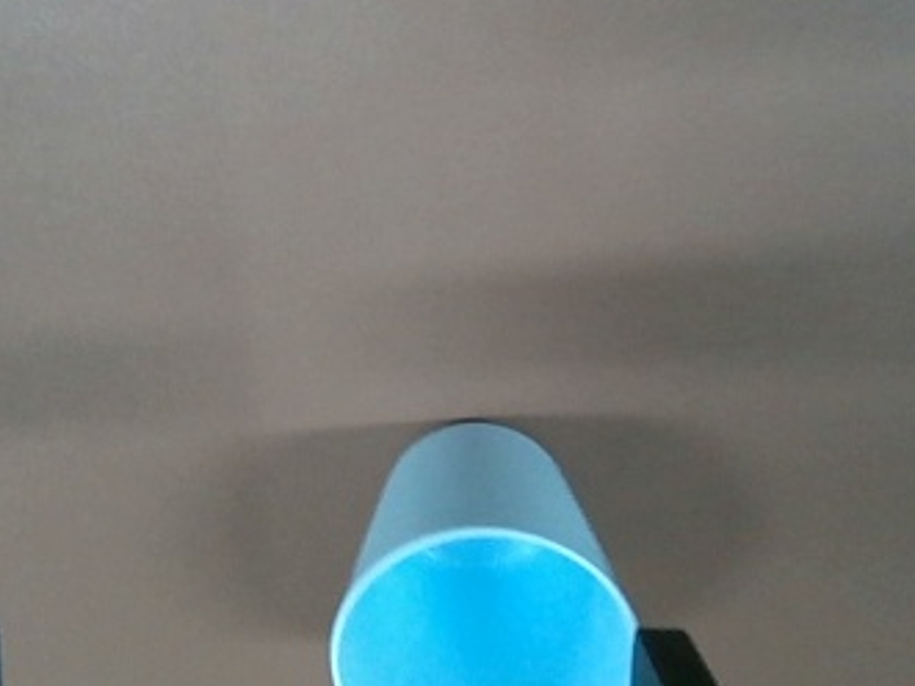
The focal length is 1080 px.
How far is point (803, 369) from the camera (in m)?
0.325
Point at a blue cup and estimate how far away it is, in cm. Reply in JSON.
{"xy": [482, 629], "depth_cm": 32.5}
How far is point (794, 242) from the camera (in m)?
0.313
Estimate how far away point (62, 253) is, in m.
0.328
